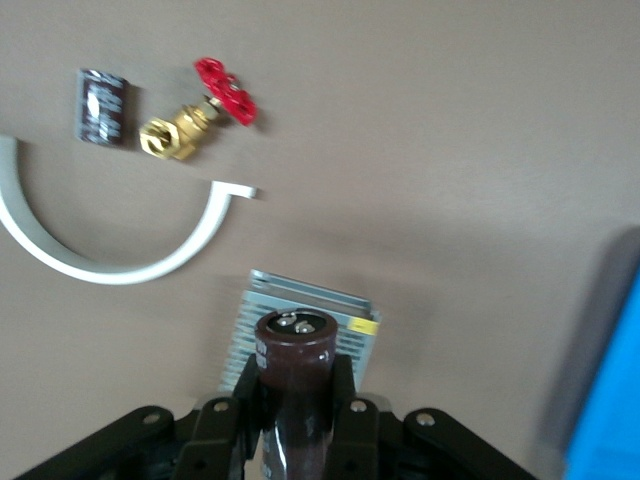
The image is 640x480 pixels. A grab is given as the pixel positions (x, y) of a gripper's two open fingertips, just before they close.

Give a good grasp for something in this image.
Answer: [[210, 114], [252, 78]]

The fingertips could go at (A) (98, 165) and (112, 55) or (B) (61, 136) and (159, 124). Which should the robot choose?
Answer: A

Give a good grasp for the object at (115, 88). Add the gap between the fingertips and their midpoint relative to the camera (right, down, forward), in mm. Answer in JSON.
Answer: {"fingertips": [[109, 62], [110, 159]], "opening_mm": 67, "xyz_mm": [-152, -95, 275]}

